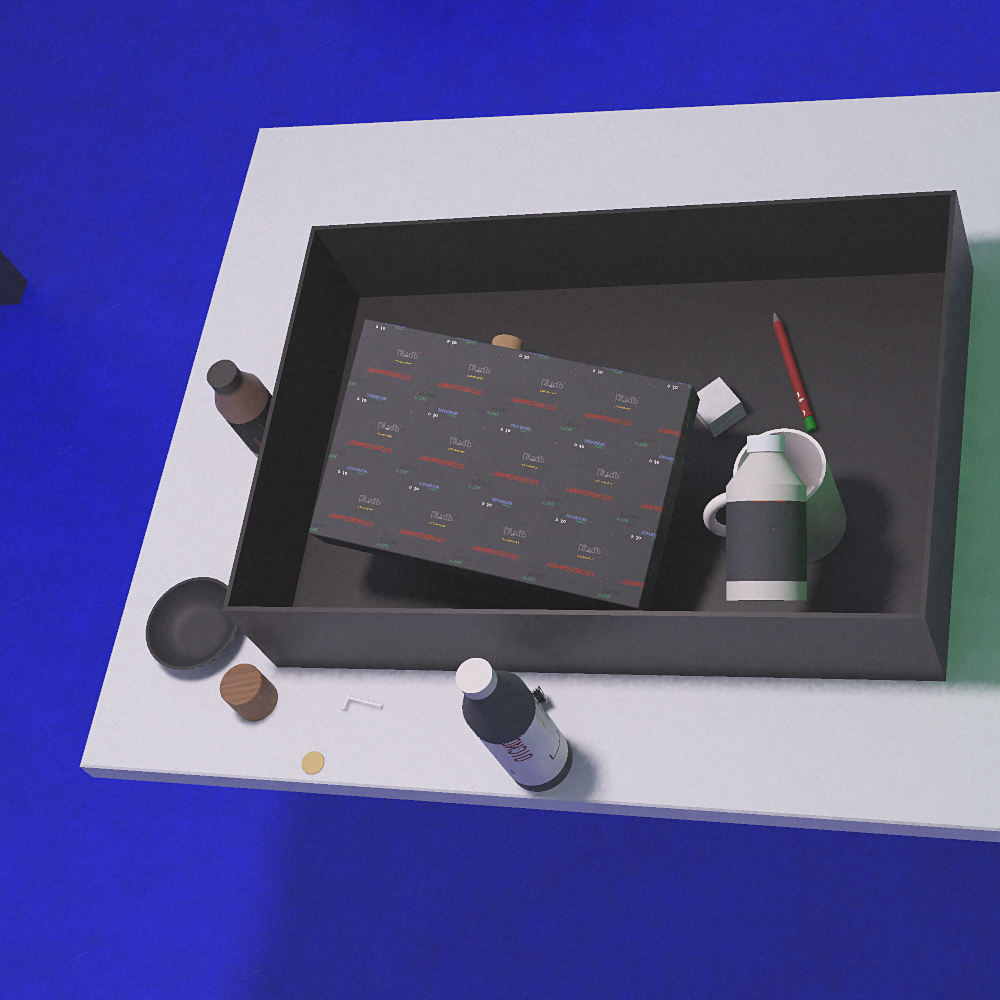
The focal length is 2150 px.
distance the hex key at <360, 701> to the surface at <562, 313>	0.42 metres
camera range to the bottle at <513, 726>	1.70 metres
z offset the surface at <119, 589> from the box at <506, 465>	0.98 metres
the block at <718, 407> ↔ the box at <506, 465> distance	0.21 metres
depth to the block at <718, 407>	1.90 metres
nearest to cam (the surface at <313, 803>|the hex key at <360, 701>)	the hex key at <360, 701>
